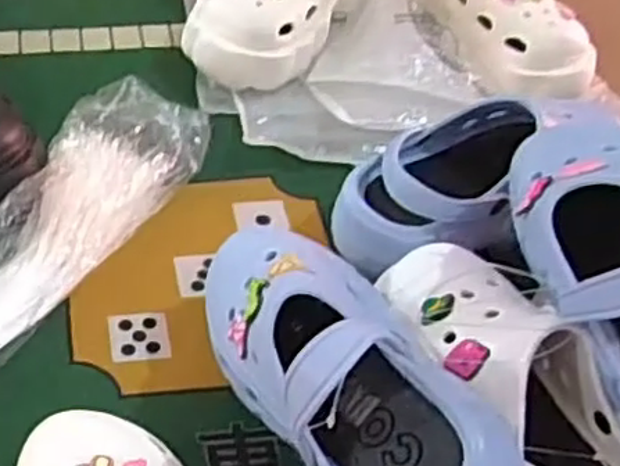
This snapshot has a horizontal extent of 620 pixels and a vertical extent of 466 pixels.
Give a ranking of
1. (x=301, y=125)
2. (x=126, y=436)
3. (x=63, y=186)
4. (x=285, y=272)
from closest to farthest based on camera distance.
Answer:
(x=126, y=436) → (x=285, y=272) → (x=63, y=186) → (x=301, y=125)

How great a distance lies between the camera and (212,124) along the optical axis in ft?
2.631

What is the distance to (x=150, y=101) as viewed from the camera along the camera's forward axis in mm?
780

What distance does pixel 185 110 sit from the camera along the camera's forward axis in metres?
0.807

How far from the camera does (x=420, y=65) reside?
83.3cm

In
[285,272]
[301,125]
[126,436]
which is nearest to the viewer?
[126,436]

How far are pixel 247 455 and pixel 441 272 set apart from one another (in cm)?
17.9

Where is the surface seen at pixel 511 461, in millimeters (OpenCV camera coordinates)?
(105, 122, 474)

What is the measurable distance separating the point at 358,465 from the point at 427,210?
0.770 ft

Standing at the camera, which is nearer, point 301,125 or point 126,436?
point 126,436

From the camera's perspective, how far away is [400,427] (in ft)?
1.595

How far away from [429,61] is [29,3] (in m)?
0.417

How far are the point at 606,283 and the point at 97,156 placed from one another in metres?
0.401

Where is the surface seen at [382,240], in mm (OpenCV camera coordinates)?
(51, 7, 661)

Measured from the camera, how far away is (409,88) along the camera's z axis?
0.817 metres

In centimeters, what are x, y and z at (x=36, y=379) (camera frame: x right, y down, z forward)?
(-19.2, 10.2, 58.3)

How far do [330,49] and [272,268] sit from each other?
385mm

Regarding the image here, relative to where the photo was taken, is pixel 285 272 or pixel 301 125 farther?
pixel 301 125

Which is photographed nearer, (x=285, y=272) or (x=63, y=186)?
(x=285, y=272)

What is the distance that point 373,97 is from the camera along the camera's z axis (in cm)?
80.7

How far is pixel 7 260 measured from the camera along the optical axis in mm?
617

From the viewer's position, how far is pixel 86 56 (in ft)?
2.825

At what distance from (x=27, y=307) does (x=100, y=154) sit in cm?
16.4
